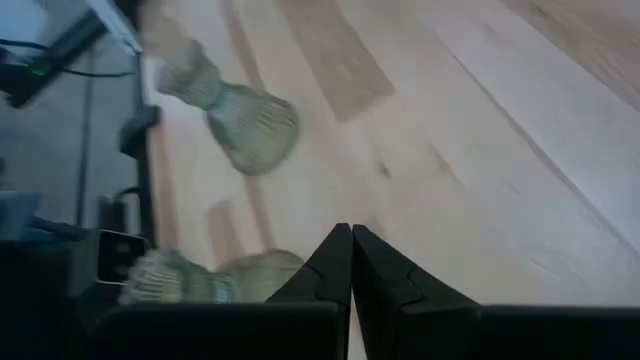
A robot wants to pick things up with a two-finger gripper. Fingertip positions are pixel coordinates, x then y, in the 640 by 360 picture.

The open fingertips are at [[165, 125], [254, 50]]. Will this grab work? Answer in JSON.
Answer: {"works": true}

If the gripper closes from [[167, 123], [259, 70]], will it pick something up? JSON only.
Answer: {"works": true}

